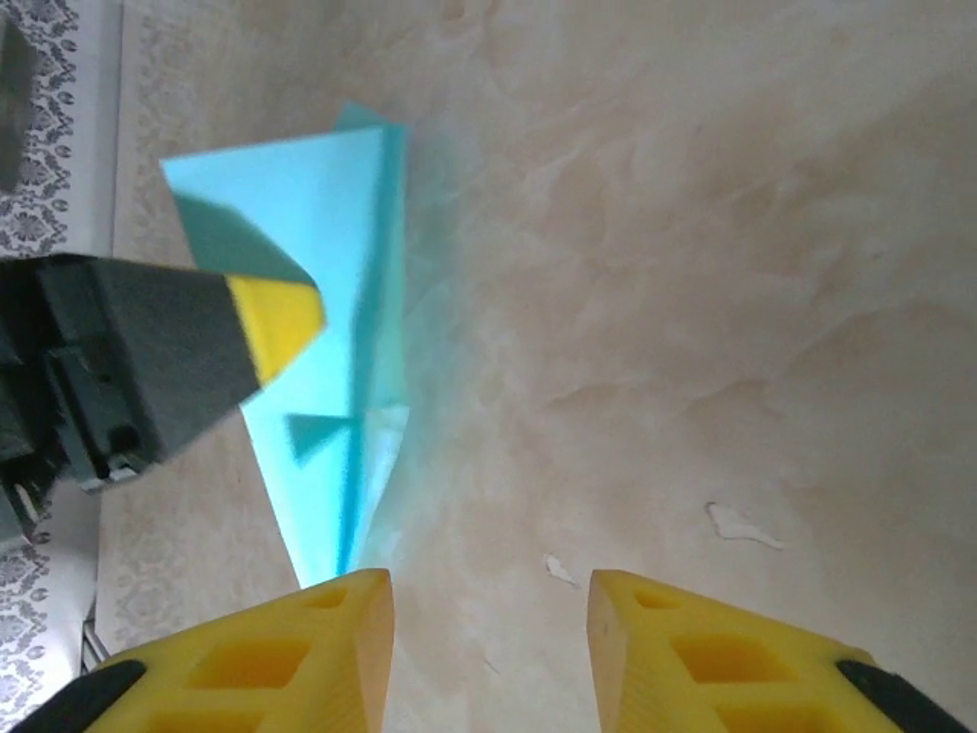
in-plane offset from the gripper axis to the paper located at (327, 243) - Left: 5.6 centimeters, then up: 2.3 centimeters.
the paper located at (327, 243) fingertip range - 15.0 centimeters.
